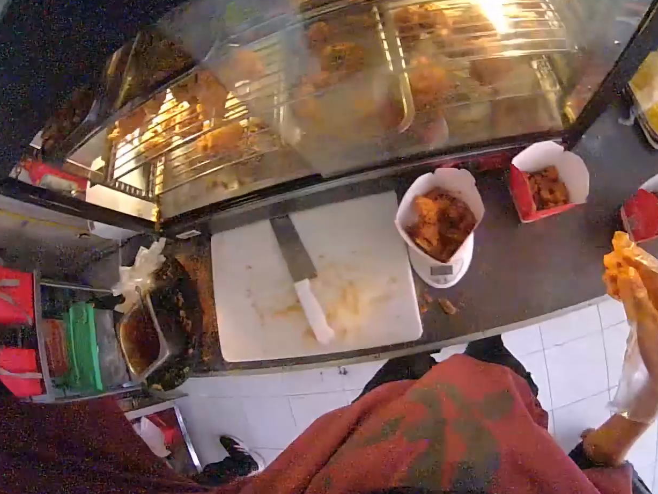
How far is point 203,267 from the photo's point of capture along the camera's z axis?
751mm

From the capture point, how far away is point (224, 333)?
708 mm

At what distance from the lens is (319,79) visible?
498mm

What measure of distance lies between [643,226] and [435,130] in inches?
17.48

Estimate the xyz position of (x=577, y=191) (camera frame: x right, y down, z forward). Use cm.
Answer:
(40.2, -9.2, 42.1)

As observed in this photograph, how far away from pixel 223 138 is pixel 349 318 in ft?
1.305

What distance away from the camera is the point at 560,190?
460 mm

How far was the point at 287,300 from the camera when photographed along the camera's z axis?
663 mm

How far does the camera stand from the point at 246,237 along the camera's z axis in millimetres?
722

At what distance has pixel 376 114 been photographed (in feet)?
1.666

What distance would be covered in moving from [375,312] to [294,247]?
21.7 centimetres

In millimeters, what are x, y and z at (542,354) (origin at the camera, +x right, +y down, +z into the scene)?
(860, 461, 1102)

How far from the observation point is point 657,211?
363mm

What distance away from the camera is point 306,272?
65.1 cm

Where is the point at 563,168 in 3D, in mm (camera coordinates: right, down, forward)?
(383, -132, 434)

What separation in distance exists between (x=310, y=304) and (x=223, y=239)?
0.272 metres
